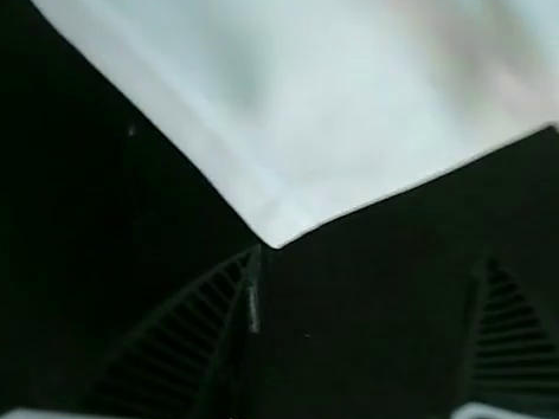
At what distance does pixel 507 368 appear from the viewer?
0.09m

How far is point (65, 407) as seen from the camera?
85mm

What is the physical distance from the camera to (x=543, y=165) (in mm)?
155

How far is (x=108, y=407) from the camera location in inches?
3.41

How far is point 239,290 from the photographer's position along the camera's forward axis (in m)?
0.12
